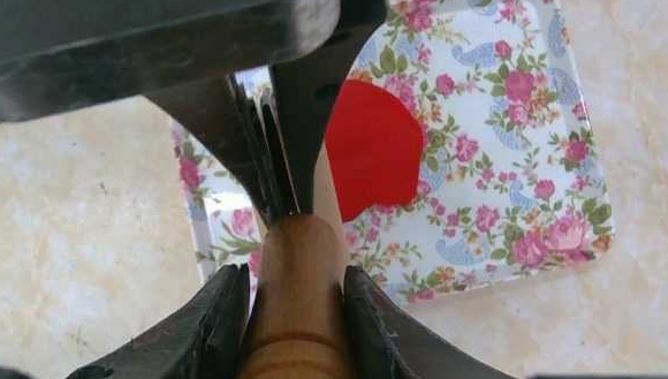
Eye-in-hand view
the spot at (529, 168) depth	0.380 metres.
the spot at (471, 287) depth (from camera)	0.352 metres.
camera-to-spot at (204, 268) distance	0.336 metres.
